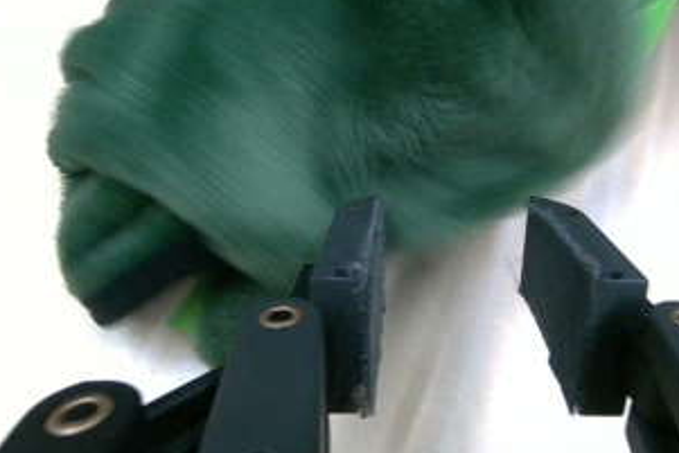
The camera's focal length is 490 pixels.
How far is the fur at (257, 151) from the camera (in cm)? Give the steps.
Real size ≈ 14.1 cm
Edge pixels: (50, 151), (603, 151)
Apparent size = 603 - 50 = 553 px
Distance from the camera = focal length * real size / apparent size = 490 * 14.1 / 553 = 12.5 cm
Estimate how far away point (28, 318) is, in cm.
14.1
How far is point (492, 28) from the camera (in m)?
0.11
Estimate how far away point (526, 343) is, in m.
0.15
